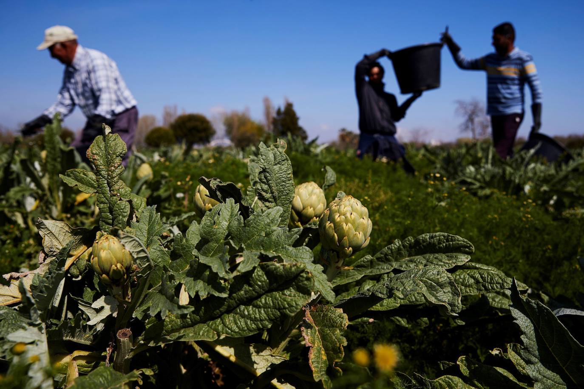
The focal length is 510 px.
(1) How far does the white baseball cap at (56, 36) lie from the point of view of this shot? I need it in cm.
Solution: The depth is 321cm.
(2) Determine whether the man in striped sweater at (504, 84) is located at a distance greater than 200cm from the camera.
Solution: yes
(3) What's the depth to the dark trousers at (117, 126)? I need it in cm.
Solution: Its depth is about 336cm.
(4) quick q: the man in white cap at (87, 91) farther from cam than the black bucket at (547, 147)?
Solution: no
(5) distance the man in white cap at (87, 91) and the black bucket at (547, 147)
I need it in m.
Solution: approx 3.51m
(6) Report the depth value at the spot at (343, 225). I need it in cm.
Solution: That's 140cm.
